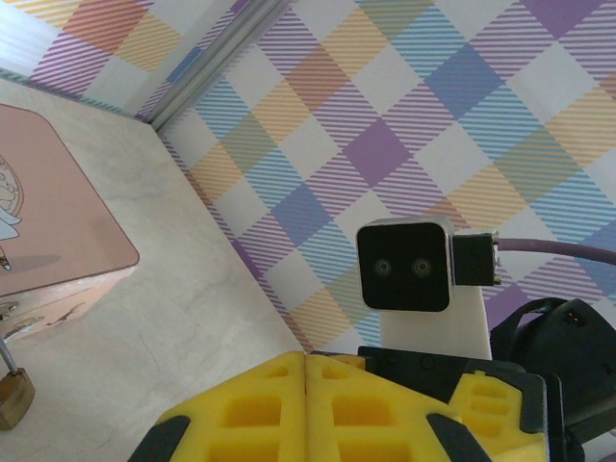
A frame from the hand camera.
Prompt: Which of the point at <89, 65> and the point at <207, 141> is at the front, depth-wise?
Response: The point at <89, 65>

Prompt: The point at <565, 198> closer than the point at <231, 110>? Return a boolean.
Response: True

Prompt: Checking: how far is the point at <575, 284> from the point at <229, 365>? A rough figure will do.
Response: About 53 centimeters

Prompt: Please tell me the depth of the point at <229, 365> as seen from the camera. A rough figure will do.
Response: About 47 centimeters

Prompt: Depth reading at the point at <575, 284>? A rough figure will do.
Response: About 58 centimeters

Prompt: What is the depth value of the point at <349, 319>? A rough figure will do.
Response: About 69 centimeters

